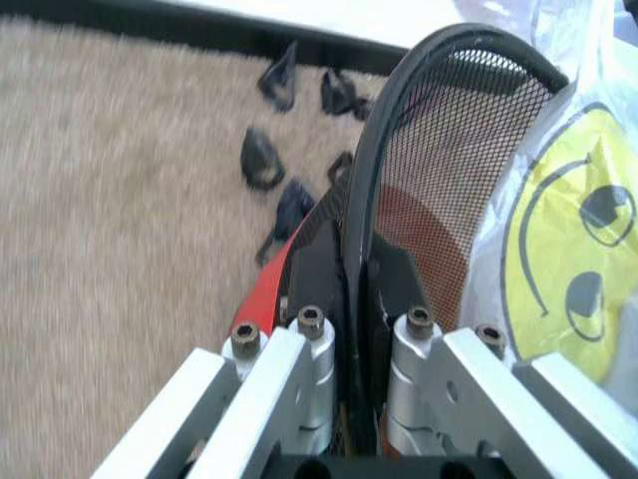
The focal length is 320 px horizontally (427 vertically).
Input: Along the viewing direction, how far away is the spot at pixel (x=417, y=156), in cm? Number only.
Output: 21
